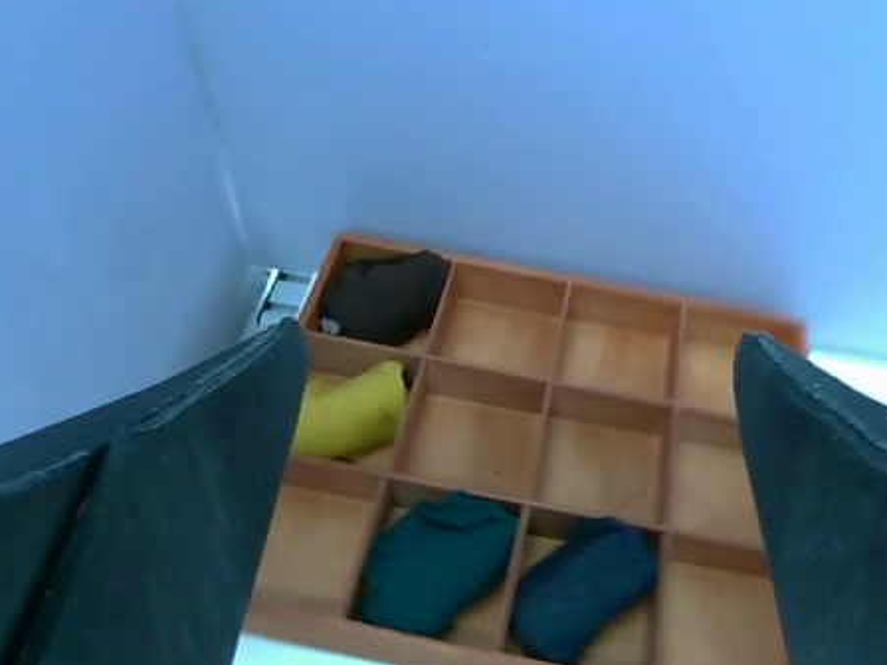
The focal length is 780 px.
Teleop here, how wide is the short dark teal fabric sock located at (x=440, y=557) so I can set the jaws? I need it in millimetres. 77
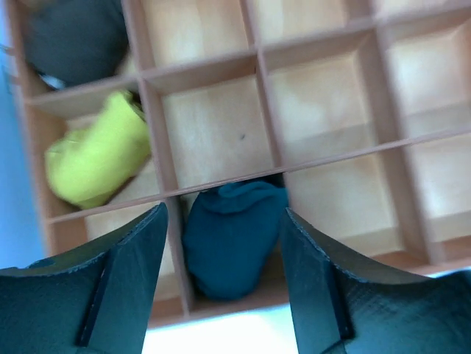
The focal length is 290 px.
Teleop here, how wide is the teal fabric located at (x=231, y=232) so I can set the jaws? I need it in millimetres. 63
